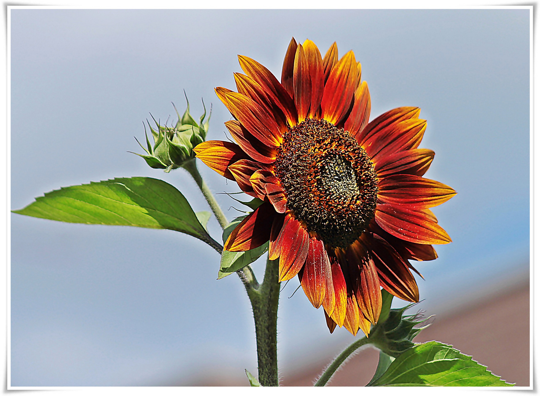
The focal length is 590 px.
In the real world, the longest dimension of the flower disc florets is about 6 cm.
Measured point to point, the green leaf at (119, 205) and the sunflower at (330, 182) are 10 cm apart.
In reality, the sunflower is 14 cm wide.
